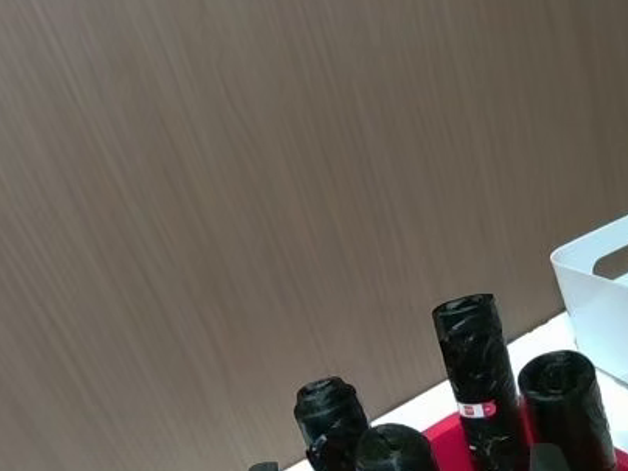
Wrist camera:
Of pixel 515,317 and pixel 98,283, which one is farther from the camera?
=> pixel 515,317
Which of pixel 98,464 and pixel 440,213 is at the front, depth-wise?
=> pixel 98,464
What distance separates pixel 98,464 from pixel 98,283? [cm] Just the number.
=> 15.2
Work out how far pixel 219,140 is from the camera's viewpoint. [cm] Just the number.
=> 53.6
